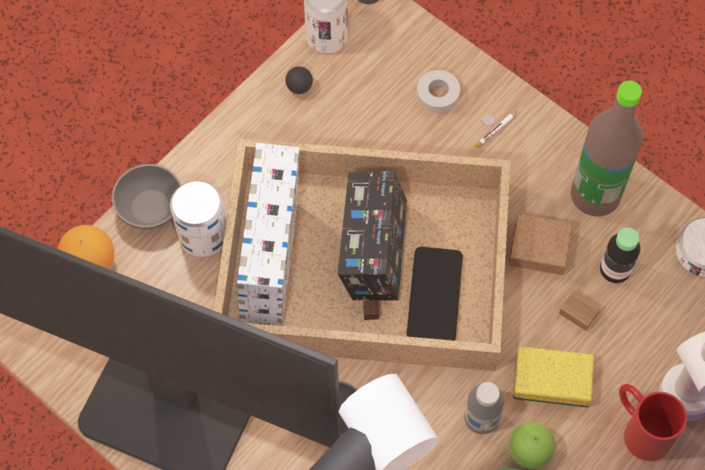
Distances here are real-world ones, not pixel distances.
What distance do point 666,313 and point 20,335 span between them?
93.2cm

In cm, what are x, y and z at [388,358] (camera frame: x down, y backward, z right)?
(17.5, -203.1, 5.1)

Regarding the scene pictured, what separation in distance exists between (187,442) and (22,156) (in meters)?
1.15

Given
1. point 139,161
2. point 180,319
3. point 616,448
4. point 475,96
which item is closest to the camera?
point 180,319

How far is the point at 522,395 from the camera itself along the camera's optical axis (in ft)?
6.56

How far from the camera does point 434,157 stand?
2.10 metres

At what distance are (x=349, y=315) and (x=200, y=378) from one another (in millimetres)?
329

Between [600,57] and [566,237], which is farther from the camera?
[600,57]

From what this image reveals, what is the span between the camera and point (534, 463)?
1.94 m

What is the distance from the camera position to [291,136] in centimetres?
219.9

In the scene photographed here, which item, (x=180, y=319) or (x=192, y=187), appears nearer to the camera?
(x=180, y=319)

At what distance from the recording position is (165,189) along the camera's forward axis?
2.15 meters

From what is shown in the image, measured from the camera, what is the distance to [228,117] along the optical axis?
2213 mm

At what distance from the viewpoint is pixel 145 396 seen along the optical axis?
2.01 m

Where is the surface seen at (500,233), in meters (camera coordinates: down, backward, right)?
(-0.003, -2.045, 0.211)

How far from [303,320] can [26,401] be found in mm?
871

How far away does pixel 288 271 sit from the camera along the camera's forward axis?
2057 millimetres
